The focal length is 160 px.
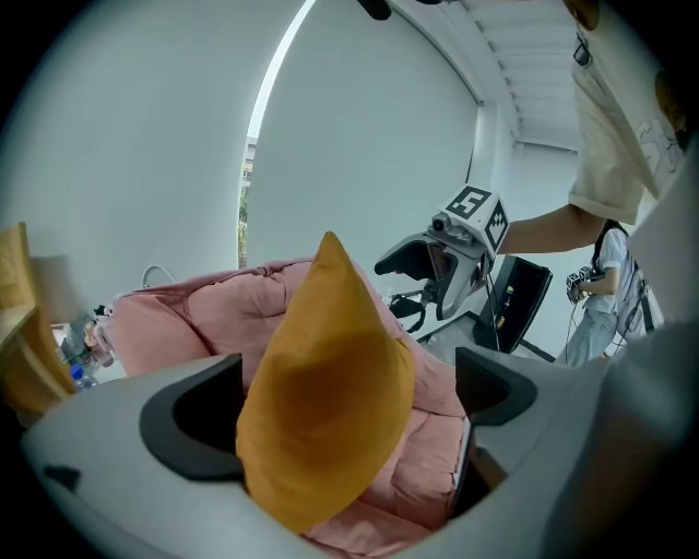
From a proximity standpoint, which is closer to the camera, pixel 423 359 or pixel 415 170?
pixel 423 359

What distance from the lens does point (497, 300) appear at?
147.7 cm

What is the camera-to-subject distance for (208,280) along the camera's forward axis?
0.849ft

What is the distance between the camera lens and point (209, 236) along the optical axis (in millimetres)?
549

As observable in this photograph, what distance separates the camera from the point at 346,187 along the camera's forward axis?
0.728m

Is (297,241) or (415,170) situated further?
(415,170)

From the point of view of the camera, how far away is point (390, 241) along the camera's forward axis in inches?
40.79

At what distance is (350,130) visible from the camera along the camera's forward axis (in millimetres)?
612

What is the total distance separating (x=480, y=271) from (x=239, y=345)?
16.23 inches

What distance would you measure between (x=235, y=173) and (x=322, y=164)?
14.20 inches

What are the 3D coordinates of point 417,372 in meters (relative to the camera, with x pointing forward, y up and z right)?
(0.463, -0.307, 0.218)

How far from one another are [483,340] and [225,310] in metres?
2.405

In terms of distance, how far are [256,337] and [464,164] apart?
2072 mm

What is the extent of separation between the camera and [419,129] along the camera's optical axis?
2.663 ft

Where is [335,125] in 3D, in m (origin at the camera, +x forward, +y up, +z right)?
(0.571, 0.670, -0.061)

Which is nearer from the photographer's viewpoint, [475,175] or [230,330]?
[230,330]

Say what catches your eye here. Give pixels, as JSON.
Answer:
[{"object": "pillow", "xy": [322, 403]}]

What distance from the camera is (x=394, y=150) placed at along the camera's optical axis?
0.782 metres
